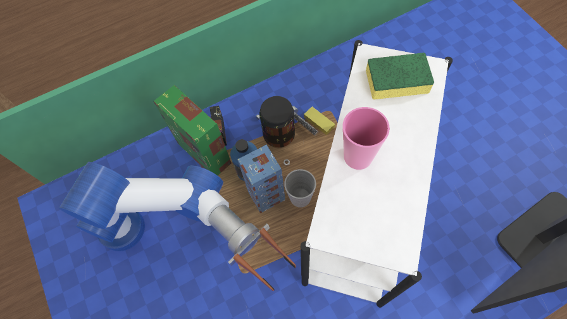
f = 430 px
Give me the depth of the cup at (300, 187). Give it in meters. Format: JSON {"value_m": 1.106}
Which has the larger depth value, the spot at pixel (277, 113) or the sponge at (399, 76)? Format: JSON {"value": "spot at pixel (277, 113)"}
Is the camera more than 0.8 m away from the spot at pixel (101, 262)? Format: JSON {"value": true}
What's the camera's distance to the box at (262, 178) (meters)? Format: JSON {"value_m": 0.920}
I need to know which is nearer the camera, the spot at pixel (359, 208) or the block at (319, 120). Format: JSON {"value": "spot at pixel (359, 208)"}
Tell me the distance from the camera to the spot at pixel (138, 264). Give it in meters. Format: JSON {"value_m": 1.053}
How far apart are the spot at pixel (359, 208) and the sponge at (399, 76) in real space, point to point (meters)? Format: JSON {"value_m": 0.260}
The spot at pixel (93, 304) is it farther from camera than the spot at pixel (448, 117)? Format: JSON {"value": false}
